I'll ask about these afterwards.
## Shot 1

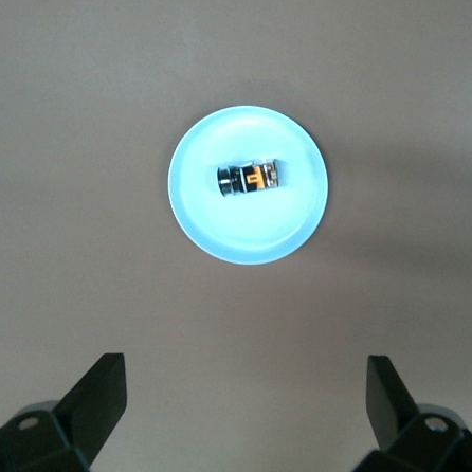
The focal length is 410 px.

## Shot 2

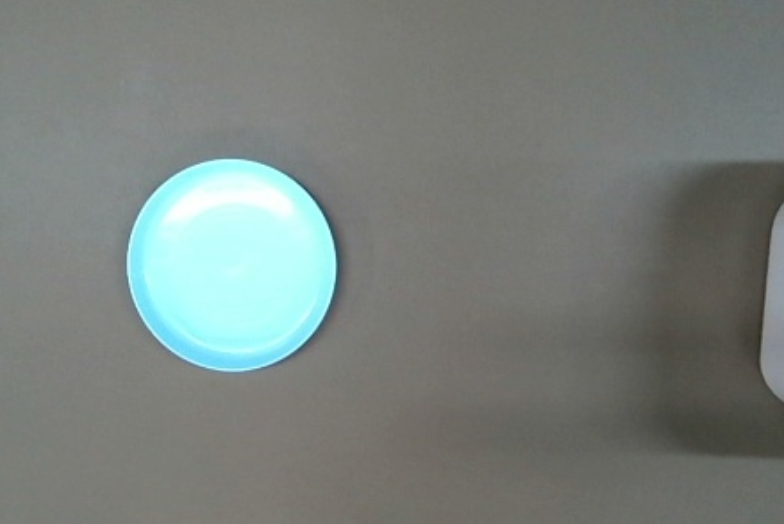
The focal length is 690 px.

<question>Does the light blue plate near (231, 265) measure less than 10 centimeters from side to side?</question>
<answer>no</answer>
